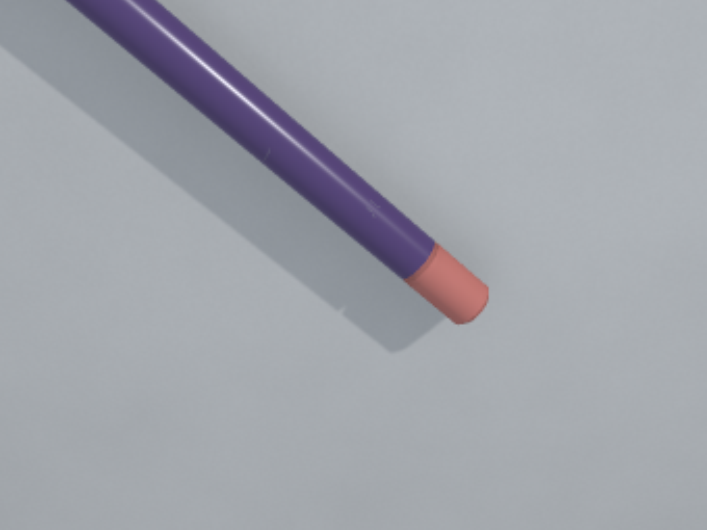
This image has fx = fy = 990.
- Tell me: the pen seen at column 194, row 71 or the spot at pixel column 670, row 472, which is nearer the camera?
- the pen seen at column 194, row 71
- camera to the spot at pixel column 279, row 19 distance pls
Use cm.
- 15.5 cm
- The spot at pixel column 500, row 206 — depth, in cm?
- 16.8 cm
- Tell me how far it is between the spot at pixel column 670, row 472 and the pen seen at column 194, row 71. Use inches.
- 4.7 in
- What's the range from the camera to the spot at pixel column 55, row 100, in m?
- 0.163 m
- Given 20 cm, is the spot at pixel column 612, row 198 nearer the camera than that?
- yes
